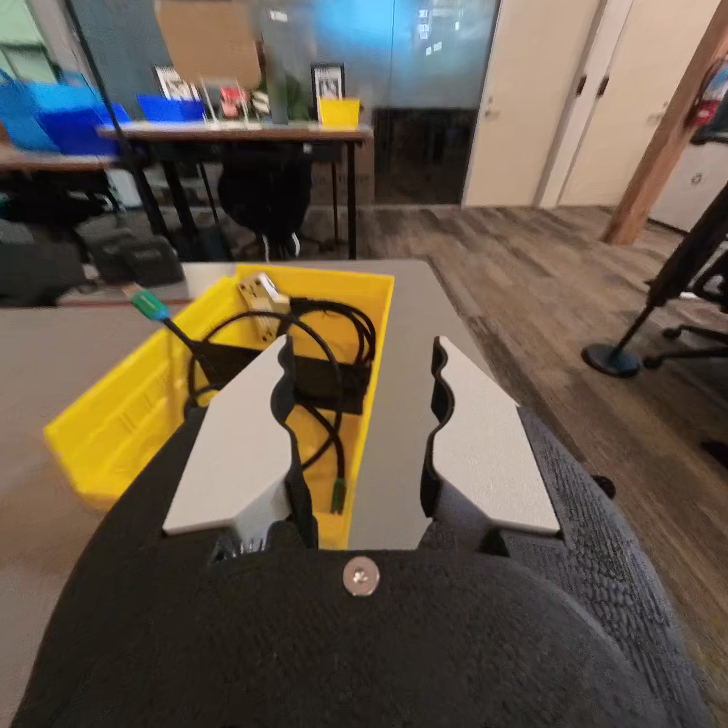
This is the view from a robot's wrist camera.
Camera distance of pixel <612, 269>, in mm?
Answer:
around 2427 millimetres
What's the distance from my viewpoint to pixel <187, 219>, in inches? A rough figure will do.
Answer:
around 74 inches
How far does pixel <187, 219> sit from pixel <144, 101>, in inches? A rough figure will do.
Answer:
around 22 inches
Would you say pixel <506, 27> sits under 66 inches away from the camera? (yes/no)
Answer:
no
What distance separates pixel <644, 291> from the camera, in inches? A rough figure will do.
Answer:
around 84 inches
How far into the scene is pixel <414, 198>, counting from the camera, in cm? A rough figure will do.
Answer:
around 371 centimetres
